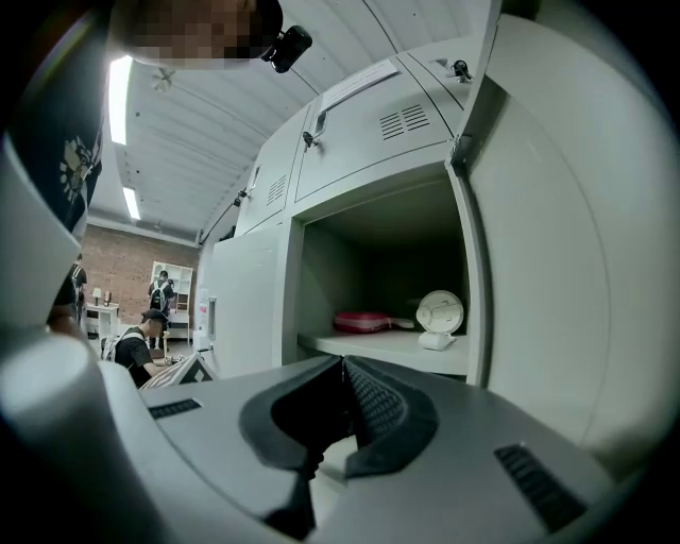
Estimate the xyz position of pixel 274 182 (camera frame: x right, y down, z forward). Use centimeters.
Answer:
(-16.5, -22.9, 34.7)

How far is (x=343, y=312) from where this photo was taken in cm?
36.6

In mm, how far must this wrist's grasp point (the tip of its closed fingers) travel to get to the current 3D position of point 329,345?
154

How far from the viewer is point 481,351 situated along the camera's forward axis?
95 mm

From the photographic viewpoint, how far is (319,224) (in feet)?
1.102

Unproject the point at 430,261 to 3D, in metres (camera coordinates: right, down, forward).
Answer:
(0.277, -0.042, 0.463)

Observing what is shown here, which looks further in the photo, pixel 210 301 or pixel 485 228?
pixel 210 301

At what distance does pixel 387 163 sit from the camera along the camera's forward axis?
172mm

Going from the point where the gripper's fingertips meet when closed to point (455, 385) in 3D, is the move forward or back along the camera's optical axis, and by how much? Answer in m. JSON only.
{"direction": "back", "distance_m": 0.046}

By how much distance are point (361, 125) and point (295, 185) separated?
0.527 feet

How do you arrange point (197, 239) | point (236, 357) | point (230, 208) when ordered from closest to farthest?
point (236, 357)
point (230, 208)
point (197, 239)

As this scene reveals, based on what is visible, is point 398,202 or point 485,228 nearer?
point 485,228

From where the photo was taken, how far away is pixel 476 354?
0.096 m

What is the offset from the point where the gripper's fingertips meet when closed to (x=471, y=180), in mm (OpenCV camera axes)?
(130, -144, 9)

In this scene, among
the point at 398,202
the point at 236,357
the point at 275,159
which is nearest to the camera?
the point at 398,202

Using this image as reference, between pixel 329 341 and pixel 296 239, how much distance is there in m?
0.181

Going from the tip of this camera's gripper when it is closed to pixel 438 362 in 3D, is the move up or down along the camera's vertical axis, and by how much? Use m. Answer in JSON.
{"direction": "down", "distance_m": 0.049}

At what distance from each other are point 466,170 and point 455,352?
0.211 meters

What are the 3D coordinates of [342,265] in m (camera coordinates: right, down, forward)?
(0.002, -0.027, 0.424)

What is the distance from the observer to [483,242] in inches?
4.28

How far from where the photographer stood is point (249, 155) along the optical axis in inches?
61.31

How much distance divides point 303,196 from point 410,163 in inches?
7.12

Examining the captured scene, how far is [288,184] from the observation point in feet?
0.993

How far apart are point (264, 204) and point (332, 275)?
9.65 inches

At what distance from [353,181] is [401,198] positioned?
8.0 cm

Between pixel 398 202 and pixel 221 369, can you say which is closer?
pixel 398 202

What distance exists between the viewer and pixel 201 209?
2.512m
